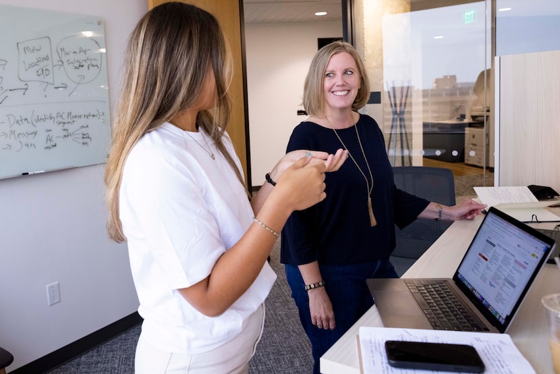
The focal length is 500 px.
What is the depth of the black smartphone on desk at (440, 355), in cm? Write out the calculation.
Edge pixels: (385, 352), (482, 360)
Real size ≈ 16.9 cm
Size in pixels = √((482 - 385)² + (360 - 352)²) = 97 px
Distance = focal length · real size / size in pixels = 500 · 16.9 / 97 = 87.1 cm
